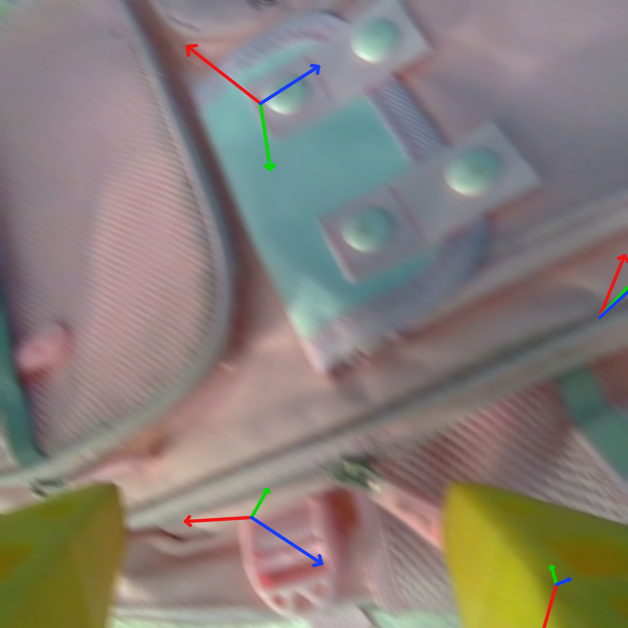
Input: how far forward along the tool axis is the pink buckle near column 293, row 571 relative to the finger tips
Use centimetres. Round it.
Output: 5 centimetres
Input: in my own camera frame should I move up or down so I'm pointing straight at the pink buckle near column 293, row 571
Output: down
